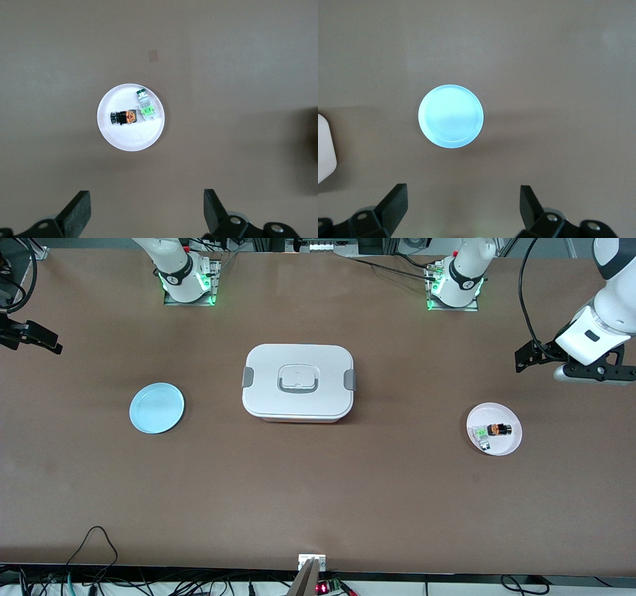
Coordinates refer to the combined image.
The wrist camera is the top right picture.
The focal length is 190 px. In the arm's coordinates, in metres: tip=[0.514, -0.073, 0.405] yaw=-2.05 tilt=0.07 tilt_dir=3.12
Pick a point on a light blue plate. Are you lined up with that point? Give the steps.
Light blue plate: at (451, 116)
Spot straight below the gripper: (469, 116)
Gap right in the image ~ -0.051 m
Gap up in the image ~ 0.001 m
Image right, in the arm's axes = (cos(yaw), sin(yaw)) = (cos(-2.05), sin(-2.05)) = (-0.461, -0.887)
Image up, in the arm's axes = (-sin(yaw), cos(yaw)) = (0.887, -0.461)
Move = gap right * image right + gap up * image up = -0.051 * (-0.461, -0.887) + 0.001 * (0.887, -0.461) = (0.024, 0.045) m
New position = tip + move = (0.514, -0.073) + (0.024, 0.045) = (0.538, -0.028) m
Distance to move = sqrt(0.024**2 + 0.045**2) = 0.051 m
Lined up (within 0.02 m)? 0.051 >= 0.02, so no
